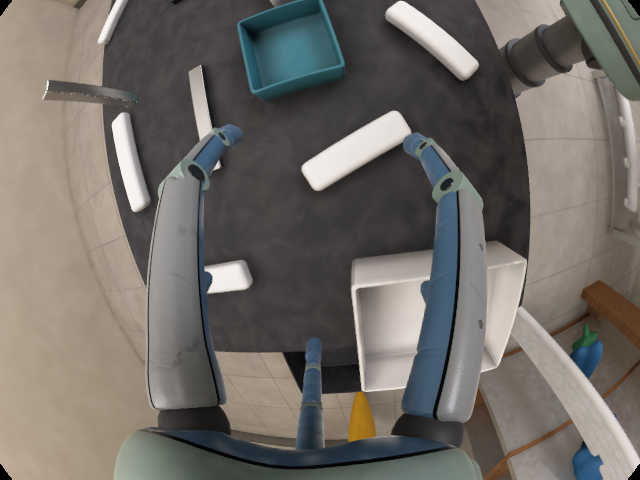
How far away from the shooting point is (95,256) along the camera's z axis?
5.100 ft

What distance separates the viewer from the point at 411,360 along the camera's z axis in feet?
1.257

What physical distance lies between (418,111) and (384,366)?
1.430 feet

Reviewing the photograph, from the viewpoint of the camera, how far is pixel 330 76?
264 millimetres

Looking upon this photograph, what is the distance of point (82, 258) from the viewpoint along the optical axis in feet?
4.872

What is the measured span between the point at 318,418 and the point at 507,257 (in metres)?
0.313

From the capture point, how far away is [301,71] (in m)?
0.285

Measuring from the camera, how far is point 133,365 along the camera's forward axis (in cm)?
177.0

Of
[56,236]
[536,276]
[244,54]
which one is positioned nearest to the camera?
[244,54]

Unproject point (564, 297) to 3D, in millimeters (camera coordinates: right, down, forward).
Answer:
(1882, 443, 1063)

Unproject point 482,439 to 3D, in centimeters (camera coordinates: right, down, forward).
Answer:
(131.1, 161.0, 107.2)

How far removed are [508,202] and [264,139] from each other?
41.0 centimetres

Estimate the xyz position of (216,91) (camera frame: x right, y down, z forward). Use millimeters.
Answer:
(-173, -248, 312)

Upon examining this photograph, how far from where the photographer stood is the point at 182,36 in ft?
0.912

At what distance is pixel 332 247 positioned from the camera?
1.202 ft

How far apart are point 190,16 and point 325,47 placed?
30.8 cm

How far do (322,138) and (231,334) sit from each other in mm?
426

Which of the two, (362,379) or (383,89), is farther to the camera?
(362,379)

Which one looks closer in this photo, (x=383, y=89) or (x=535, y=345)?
(x=383, y=89)

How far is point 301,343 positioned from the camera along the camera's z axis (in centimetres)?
43.5

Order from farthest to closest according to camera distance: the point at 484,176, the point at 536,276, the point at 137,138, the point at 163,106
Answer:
the point at 536,276 → the point at 137,138 → the point at 163,106 → the point at 484,176

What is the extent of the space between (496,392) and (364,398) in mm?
916
